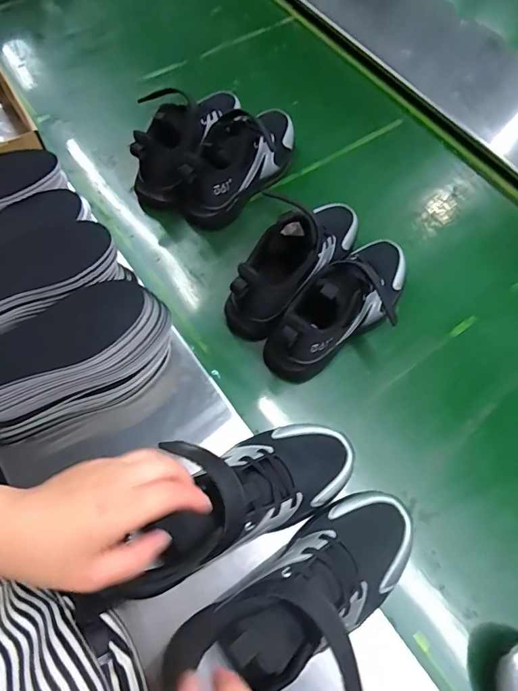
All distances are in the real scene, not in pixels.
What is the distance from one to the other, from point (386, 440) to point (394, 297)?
18.4 centimetres

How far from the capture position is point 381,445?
50.8 cm

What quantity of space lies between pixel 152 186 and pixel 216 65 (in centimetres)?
32.0

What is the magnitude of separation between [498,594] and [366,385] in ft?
0.839

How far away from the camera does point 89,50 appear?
80.5 cm

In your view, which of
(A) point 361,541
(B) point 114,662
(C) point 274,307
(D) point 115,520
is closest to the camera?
(D) point 115,520

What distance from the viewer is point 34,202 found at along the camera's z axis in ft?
1.603

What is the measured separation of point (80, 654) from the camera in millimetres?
276

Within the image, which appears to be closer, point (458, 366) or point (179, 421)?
point (179, 421)

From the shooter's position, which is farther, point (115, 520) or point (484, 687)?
point (484, 687)

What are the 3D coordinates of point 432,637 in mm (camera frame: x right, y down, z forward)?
(171, 287, 418)

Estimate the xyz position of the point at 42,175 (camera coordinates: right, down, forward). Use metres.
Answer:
(-0.249, -0.195, 0.488)

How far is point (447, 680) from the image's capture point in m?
0.406

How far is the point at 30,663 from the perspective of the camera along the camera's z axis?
0.746 ft

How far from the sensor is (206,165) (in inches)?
21.98

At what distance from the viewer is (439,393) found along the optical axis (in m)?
0.527

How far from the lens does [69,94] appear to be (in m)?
0.726

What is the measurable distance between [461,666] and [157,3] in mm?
1144

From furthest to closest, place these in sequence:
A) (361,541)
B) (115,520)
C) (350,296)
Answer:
(350,296) → (361,541) → (115,520)

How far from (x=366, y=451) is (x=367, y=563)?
14.4 cm

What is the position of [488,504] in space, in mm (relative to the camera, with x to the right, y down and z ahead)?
(253, 176, 469)

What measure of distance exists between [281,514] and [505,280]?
1.489 ft
